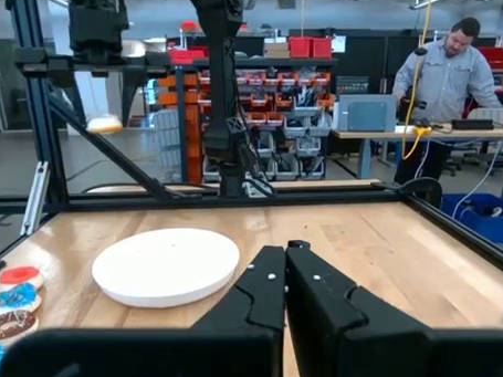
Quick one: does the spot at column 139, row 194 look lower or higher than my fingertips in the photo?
Higher
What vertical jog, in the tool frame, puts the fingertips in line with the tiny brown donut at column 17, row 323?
19.8 centimeters down
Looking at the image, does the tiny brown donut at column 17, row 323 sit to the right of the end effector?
No
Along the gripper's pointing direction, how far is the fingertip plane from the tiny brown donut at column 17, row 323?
~19.7 centimeters
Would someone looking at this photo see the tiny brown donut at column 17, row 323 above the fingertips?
No
